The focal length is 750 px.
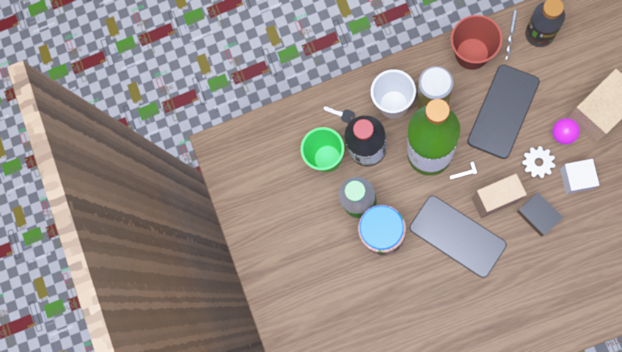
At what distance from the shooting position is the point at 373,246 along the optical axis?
3.787 feet

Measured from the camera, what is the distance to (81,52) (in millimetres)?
2257

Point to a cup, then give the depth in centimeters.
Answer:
(475, 41), 130.4 centimeters

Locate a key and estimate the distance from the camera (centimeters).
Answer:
[343, 114], 131.2 centimeters

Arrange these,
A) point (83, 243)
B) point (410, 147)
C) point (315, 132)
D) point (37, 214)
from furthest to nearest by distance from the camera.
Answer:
point (37, 214)
point (315, 132)
point (410, 147)
point (83, 243)

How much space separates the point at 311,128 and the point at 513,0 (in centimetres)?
107.0

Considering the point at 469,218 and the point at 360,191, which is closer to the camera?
the point at 360,191

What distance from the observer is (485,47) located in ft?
4.266

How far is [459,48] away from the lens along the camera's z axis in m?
1.306

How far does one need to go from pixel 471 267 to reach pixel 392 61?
37.9 cm

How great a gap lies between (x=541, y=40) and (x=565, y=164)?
0.704 ft

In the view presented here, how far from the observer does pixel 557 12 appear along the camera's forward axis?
3.867 feet

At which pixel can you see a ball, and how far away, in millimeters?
[565, 131], 1223 millimeters

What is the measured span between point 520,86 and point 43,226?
1477mm

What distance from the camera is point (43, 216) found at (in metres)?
2.188

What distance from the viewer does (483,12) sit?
212.9 cm

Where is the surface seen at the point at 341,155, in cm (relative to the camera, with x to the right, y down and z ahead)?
(4.9, -3.4, 121.5)

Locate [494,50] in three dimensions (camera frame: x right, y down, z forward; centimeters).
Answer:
(30.5, -20.9, 125.6)

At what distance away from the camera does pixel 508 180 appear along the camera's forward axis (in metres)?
1.165

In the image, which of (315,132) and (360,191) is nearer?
(360,191)
